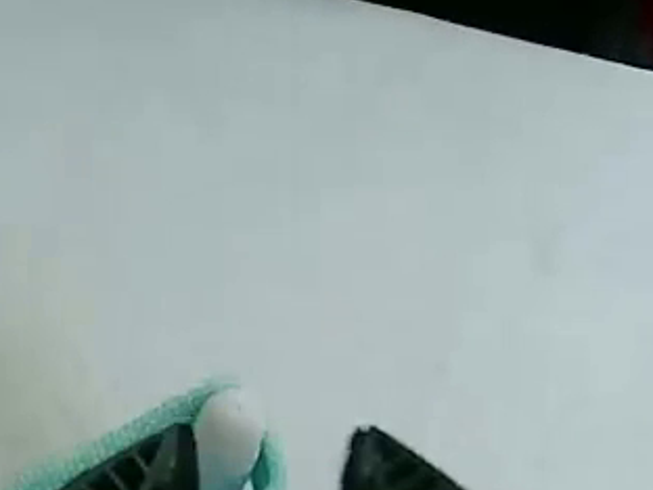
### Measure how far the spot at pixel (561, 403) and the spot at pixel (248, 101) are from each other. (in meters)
0.204 m

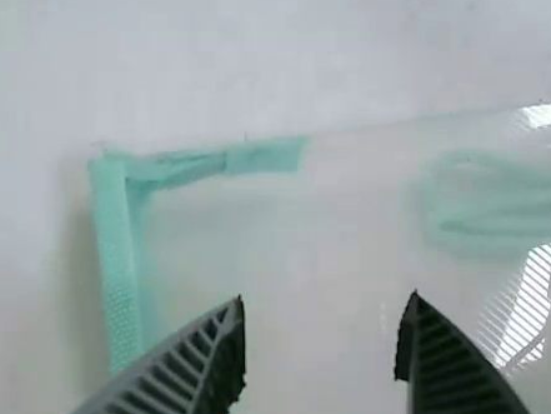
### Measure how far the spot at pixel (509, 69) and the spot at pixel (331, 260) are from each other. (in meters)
0.091 m

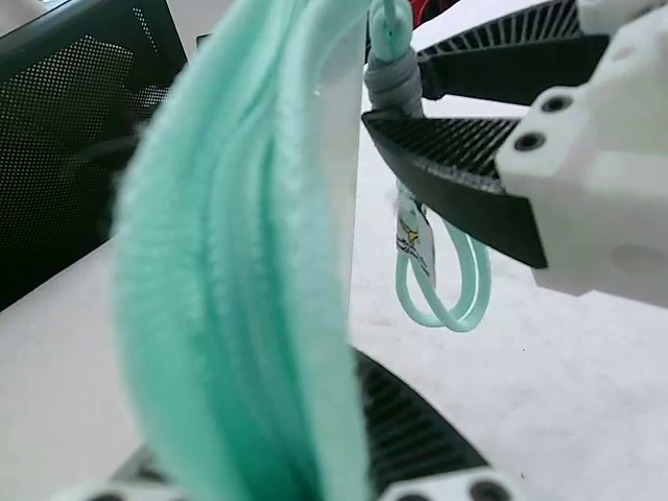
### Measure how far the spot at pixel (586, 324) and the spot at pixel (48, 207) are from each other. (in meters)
0.535 m

